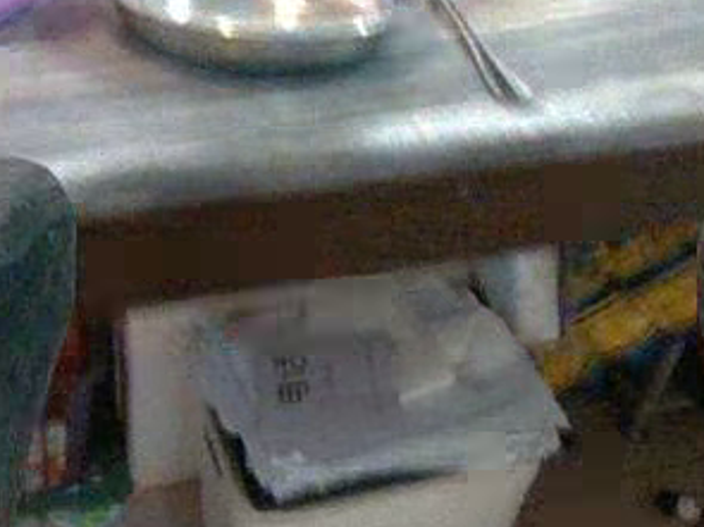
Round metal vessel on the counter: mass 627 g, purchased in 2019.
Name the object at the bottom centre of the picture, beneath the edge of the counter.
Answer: a white bin with a plastic liner
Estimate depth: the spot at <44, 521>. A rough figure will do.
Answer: About 1070 mm
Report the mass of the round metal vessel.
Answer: 627 g
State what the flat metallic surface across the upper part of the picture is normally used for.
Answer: working or putting things on
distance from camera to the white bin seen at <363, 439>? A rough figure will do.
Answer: About 872 mm
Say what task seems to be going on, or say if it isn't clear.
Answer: not clear from this photo
